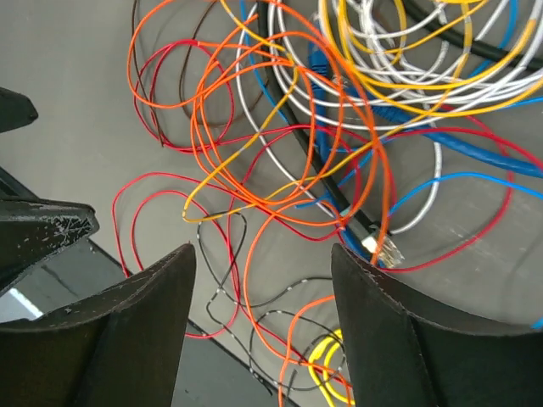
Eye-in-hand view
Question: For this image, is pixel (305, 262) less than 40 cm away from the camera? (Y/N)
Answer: Y.

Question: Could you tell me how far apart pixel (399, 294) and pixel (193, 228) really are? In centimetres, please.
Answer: 19.8 cm.

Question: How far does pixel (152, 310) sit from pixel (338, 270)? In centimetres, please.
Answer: 7.5 cm.

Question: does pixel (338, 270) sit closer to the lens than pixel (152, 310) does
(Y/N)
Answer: N.

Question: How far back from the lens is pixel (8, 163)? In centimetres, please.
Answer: 33.1 cm.

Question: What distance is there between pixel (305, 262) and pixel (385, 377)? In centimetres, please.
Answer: 15.1 cm.

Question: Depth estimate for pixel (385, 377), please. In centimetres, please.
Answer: 8.3 cm.

